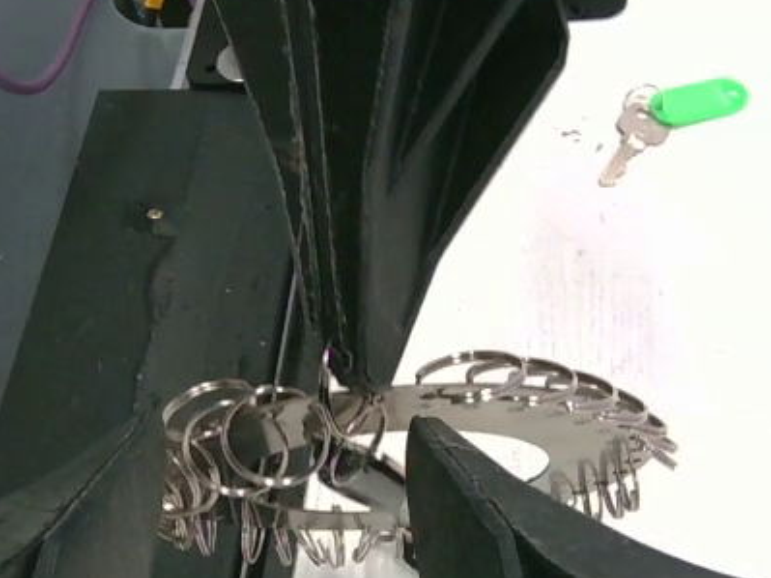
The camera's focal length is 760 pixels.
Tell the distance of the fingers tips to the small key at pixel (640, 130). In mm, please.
315
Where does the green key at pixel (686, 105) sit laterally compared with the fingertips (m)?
0.197 right
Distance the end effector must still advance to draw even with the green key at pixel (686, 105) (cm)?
25.1
